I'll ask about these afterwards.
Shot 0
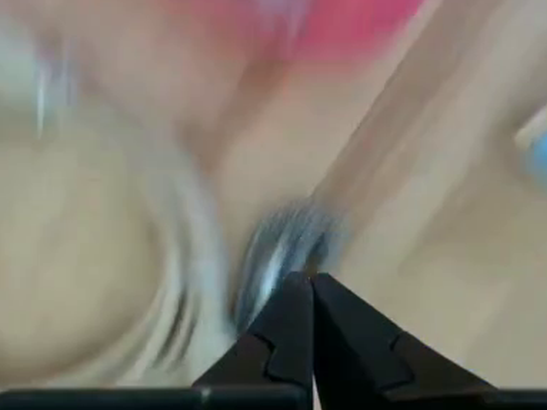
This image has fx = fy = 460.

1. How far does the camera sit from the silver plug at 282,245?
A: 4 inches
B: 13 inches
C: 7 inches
C
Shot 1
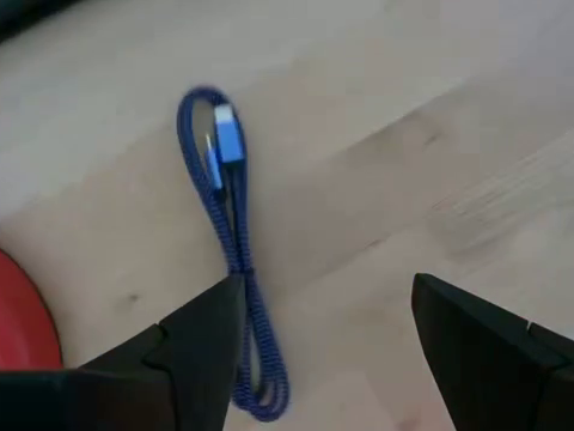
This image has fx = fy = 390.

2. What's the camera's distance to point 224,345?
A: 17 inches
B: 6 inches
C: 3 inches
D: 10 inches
C
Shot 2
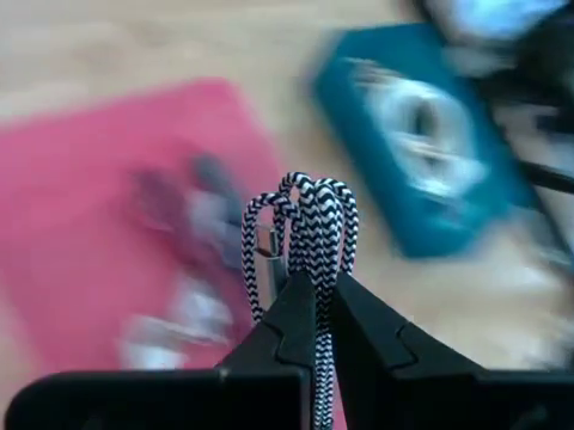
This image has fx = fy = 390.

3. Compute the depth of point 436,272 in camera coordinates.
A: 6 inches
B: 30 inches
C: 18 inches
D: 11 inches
C
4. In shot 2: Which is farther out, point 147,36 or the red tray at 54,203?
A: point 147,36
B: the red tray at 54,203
A
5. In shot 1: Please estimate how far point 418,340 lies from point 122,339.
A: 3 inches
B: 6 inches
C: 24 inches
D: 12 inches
B
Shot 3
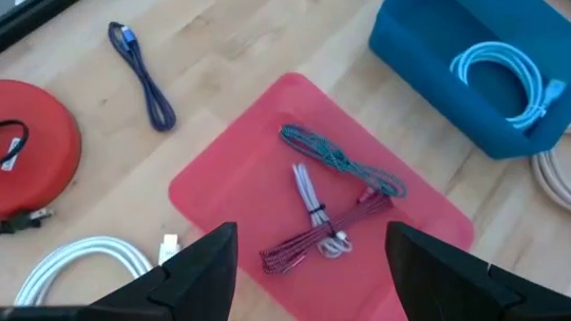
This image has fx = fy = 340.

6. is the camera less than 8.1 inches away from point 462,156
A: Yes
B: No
B
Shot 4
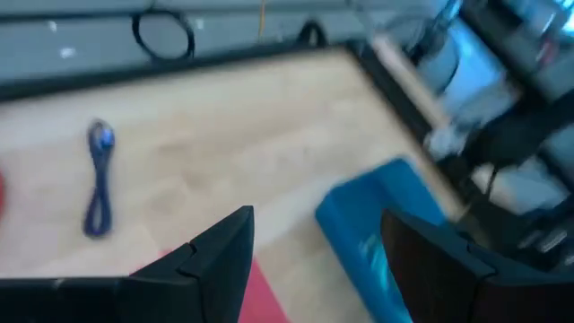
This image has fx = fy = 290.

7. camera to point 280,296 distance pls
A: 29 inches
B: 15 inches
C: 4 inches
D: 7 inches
B
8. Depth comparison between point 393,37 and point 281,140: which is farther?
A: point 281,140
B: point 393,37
B
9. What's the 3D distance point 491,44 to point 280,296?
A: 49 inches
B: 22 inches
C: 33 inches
C
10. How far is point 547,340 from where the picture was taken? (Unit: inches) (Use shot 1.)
3 inches.
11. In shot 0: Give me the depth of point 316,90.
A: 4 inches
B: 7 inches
B
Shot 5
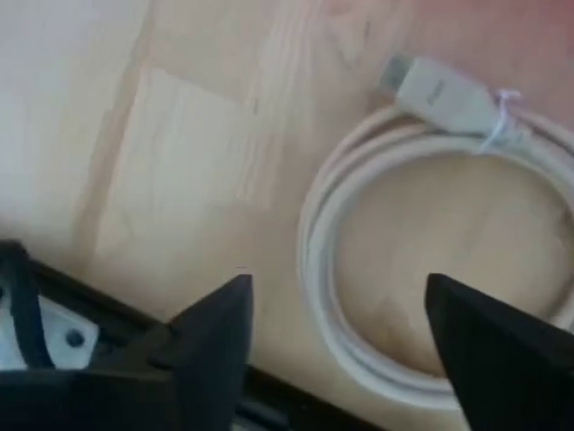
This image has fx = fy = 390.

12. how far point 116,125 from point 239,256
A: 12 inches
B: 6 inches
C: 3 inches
C
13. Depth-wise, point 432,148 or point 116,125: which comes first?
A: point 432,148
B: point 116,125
A
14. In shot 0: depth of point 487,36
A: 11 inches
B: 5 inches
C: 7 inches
C
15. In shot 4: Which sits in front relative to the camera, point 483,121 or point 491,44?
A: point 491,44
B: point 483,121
B
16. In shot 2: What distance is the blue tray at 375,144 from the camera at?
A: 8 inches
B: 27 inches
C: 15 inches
C
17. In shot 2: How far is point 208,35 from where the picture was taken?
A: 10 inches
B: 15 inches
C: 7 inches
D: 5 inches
B
